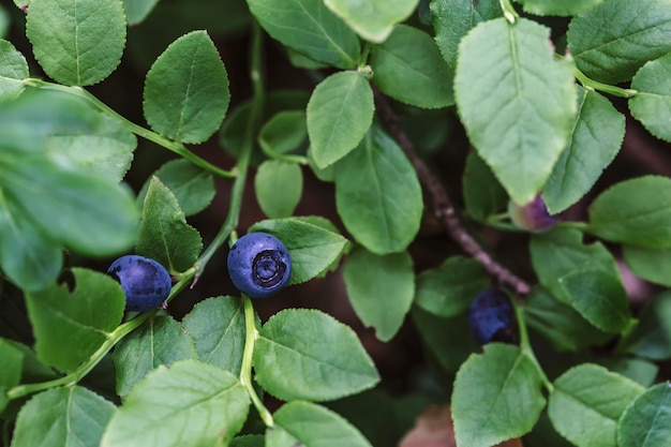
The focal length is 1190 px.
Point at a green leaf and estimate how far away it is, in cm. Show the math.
Position in the image: (515, 102)
Endpoints: (502, 18), (532, 198)
Span in the image = √((532 − 502)² + (198 − 18)²) = 182 px
Physical span ≈ 2.0 cm
Depth = focal length × physical span ÷ span in the image = 1190 × 2.0 ÷ 182 = 13.1 cm
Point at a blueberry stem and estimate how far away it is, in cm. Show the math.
Position in the image: (243, 152)
Endpoints: (196, 279), (258, 26)
Span in the image = √((258 − 196)² + (279 − 26)²) = 260 px
Physical span ≈ 3.8 cm
Depth = focal length × physical span ÷ span in the image = 1190 × 3.8 ÷ 260 = 17.4 cm
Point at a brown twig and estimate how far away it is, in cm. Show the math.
Position in the image: (445, 200)
Endpoints: (374, 91), (518, 293)
Span in the image = √((518 − 374)² + (293 − 91)²) = 248 px
Physical span ≈ 3.7 cm
Depth = focal length × physical span ÷ span in the image = 1190 × 3.7 ÷ 248 = 17.8 cm
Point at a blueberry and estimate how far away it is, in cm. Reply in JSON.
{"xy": [140, 282], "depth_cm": 14.0}
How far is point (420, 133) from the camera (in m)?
0.20
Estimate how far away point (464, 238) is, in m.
0.18
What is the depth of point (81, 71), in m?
0.15
